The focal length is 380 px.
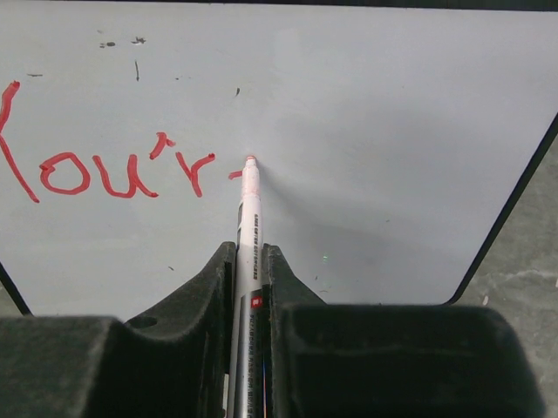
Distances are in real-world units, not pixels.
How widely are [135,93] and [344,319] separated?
151 millimetres

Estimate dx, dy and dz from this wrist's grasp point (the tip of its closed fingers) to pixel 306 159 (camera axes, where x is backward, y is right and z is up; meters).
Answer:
(-0.040, 0.024, 0.042)

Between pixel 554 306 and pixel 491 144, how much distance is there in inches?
8.85

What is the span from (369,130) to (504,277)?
0.236 meters

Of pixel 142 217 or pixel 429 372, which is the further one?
pixel 142 217

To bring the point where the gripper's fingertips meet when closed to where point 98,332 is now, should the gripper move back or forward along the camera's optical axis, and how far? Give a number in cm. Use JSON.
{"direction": "back", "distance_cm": 11.2}

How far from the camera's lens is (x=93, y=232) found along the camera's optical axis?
0.203 m

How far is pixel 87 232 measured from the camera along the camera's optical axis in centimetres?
20.3

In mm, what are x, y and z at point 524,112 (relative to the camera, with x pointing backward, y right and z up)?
(-185, 119, 47)

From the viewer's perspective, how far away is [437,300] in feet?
0.915

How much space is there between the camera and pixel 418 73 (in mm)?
166

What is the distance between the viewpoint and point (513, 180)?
213 mm

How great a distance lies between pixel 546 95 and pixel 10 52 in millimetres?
233

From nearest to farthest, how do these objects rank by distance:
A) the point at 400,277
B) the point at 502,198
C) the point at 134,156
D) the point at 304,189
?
the point at 134,156 < the point at 304,189 < the point at 502,198 < the point at 400,277

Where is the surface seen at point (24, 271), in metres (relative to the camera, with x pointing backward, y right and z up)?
(-0.217, -0.150, -0.037)

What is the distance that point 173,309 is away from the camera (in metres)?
0.085

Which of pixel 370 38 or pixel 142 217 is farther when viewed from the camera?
pixel 142 217

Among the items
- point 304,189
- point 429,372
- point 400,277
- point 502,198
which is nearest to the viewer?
point 429,372

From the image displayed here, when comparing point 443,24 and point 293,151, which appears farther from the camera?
point 293,151

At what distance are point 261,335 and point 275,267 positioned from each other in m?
0.020

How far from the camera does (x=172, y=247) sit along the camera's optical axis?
216 mm

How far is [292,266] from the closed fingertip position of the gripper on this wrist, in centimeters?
9.3

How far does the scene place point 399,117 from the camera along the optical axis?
0.588 feet

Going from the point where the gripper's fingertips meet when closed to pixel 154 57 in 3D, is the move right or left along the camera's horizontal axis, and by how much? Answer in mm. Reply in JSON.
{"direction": "left", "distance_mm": 40}

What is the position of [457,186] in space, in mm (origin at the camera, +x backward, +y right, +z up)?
(-211, 98, 12)

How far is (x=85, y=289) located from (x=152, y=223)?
0.073 meters

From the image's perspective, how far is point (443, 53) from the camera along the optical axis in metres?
0.162
